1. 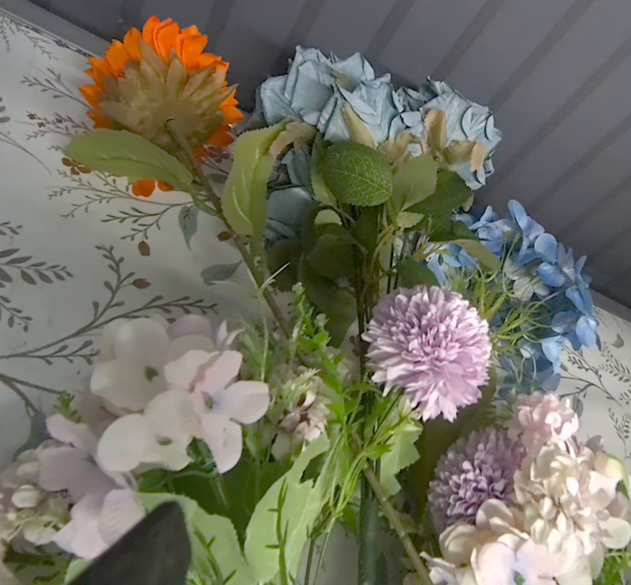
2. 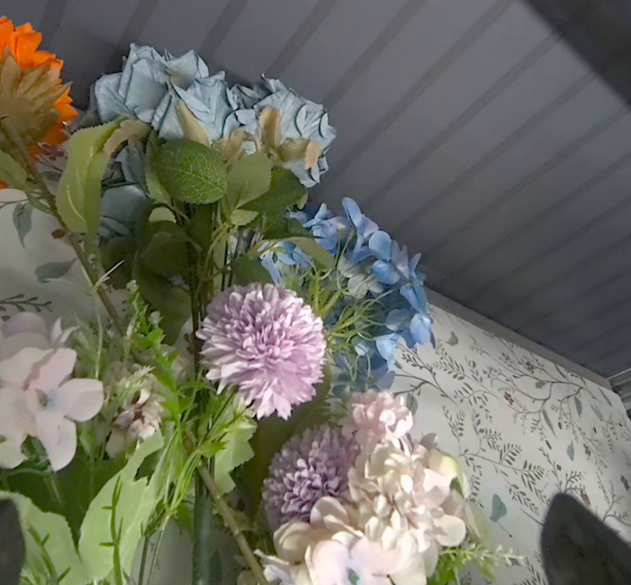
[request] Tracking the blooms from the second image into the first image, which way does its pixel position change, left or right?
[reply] right
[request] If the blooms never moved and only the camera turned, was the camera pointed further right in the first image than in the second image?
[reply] no
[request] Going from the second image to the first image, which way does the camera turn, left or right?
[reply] left
